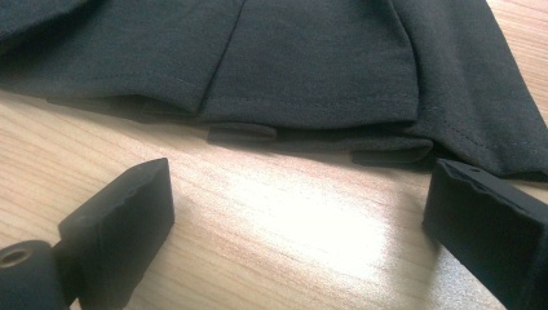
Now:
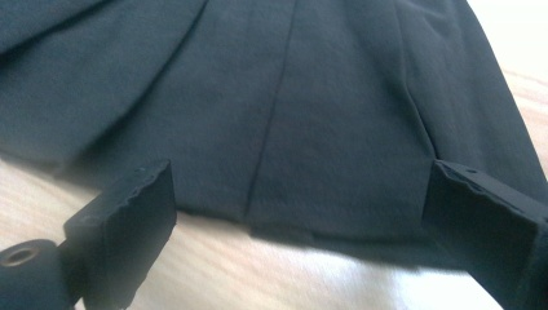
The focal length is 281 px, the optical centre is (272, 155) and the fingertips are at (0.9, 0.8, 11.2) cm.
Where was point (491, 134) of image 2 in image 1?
[470, 42]
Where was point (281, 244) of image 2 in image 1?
[242, 149]
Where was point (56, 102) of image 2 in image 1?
out of view
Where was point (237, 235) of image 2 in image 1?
[192, 141]
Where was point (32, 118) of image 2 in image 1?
out of view
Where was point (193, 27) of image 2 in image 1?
out of view
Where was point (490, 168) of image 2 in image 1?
[469, 75]
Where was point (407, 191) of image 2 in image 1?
[382, 81]
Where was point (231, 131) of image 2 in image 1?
[191, 32]
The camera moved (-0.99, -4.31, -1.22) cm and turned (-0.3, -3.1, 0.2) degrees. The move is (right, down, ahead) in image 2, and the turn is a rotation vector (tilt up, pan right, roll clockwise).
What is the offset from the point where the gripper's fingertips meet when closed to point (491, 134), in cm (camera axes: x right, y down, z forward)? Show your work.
Same point in image 1: (470, 42)
Lens distortion: small
With the camera's turn undone = (470, 42) rotated by (0.3, 3.1, -0.2) degrees = (494, 35)
Shift in y = 35 − 134 = -99 px
Pixels from centre = 35 − 155 = -120 px
Depth = (focal length × move down − pixels from centre × move ahead) / shift = (281 × (-4.31) − (-120) × (-1.22)) / (-99) = (-1211.11 − 146.4) / (-99) = -1357.51 / (-99) = 13.7 cm
Right of the camera = (x − centre x) × depth / focal length = (491 − 272) × 13.7 / 281 = 10.7 cm
Down from the camera = (y − centre y) × depth / focal length = (134 − 155) × 13.7 / 281 = -1.0 cm
From the fingertips = (right, down, depth) − fingertips = (10.7, -1.0, 13.7) − (0.9, 0.8, 11.2) = (9.8, -1.8, 2.5) cm
If I closed now, would that point be between the fingertips? no
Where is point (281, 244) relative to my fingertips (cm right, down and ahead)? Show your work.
Same point in image 1: (242, 149)
Lens distortion: small
With the camera's turn undone = (242, 149) rotated by (0.3, 3.1, -0.2) degrees = (257, 148)
Shift in y = 148 − 244 = -96 px
Pixels from centre = 148 − 155 = -7 px
Depth = (focal length × move down − pixels from centre × move ahead) / shift = (281 × (-4.31) − (-7) × (-1.22)) / (-96) = (-1211.11 − 8.54) / (-96) = -1219.65 / (-96) = 12.7 cm
Right of the camera = (x − centre x) × depth / focal length = (281 − 272) × 12.7 / 281 = 0.4 cm
Down from the camera = (y − centre y) × depth / focal length = (244 − 155) × 12.7 / 281 = 4.0 cm
From the fingertips = (right, down, depth) − fingertips = (0.4, 4.0, 12.7) − (0.9, 0.8, 11.2) = (-0.5, 3.2, 1.5) cm
If I closed now, would that point be between the fingertips? no
